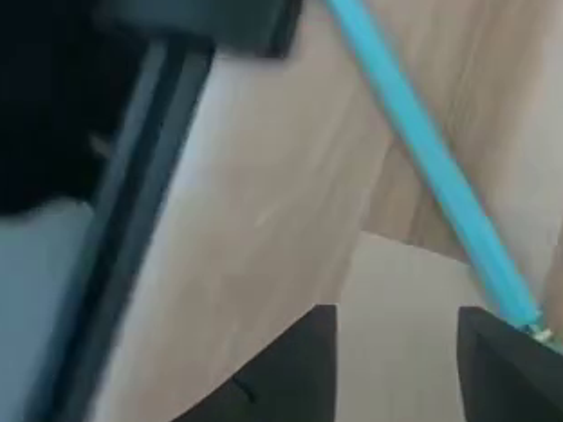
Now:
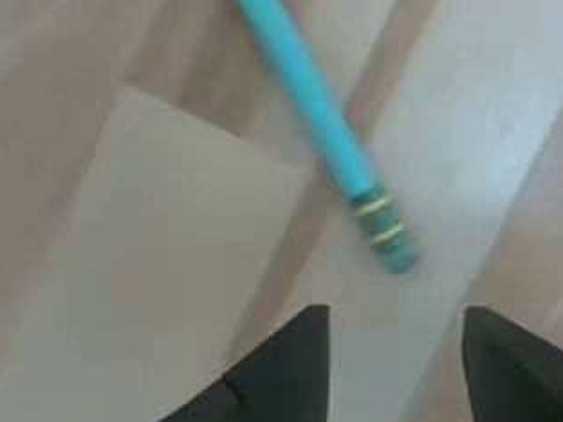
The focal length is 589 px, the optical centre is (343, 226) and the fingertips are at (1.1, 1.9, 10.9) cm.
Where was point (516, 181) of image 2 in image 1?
out of view
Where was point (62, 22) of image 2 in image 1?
[306, 192]
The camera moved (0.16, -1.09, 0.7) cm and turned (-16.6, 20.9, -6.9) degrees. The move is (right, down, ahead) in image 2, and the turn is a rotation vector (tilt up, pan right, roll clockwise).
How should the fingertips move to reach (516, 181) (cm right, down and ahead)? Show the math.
Same point in image 1: out of view, so can't triangulate
Depth by eye: about 13.4 cm
Right of the camera = (x - centre x) * depth / focal length = (516 - 343) * 13.4 / 589 = 3.9 cm
Down from the camera = (y - centre y) * depth / focal length = (181 - 226) * 13.4 / 589 = -1.0 cm
From the fingertips = (right, down, depth) - fingertips = (3.9, -1.0, 13.4) - (1.1, 1.9, 10.9) = (2.8, -2.9, 2.5) cm
If I closed now, would that point be between the fingertips? no
